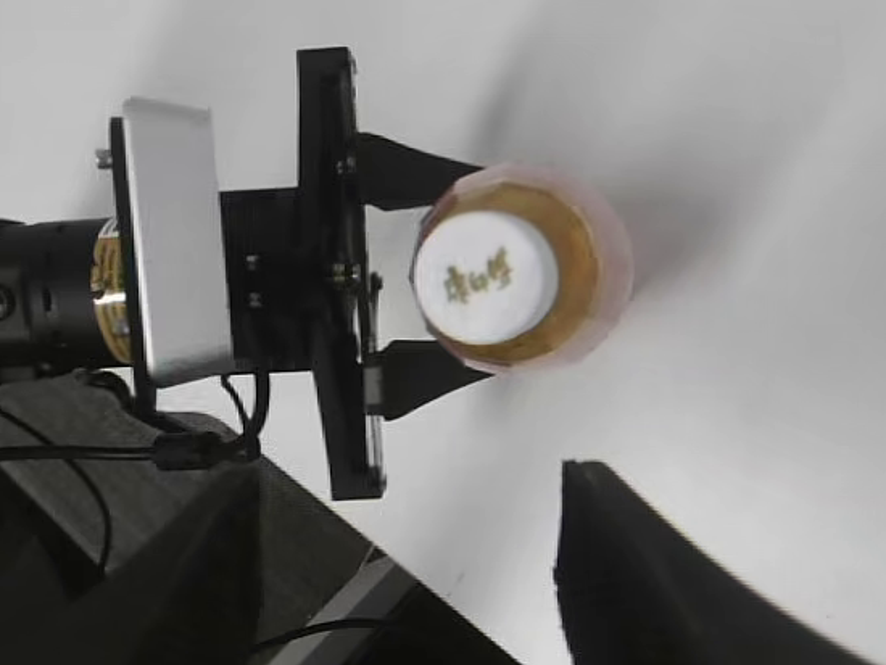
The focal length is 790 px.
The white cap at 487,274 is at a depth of 0.188 m.
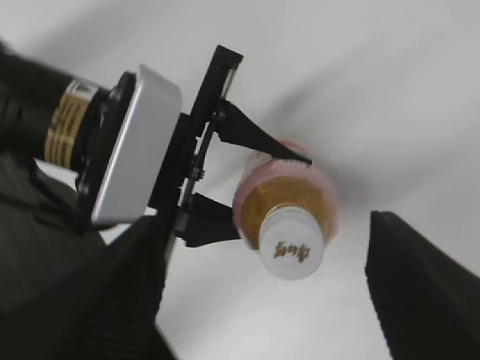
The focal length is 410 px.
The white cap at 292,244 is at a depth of 0.194 m.
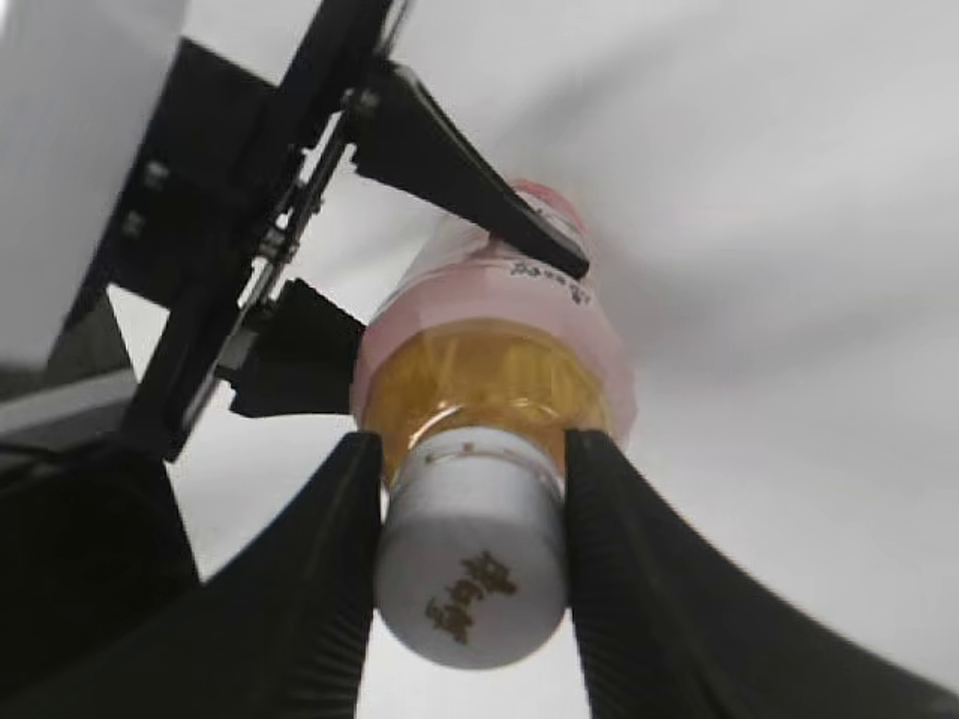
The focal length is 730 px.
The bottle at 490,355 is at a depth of 0.136 m.
